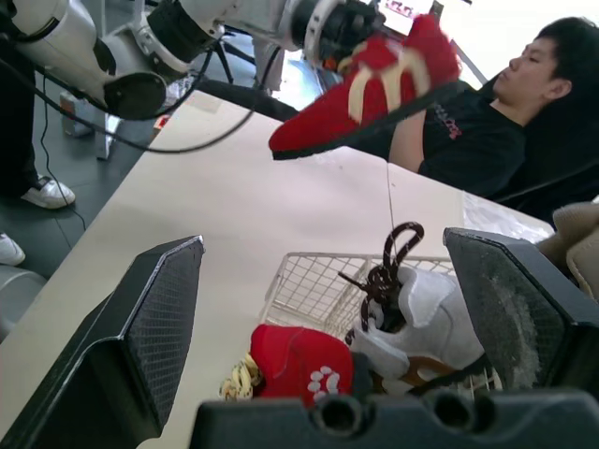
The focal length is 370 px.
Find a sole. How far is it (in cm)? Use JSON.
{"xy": [447, 91], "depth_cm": 26.8}
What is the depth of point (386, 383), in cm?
21.7
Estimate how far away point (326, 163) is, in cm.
63.4
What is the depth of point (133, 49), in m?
0.349
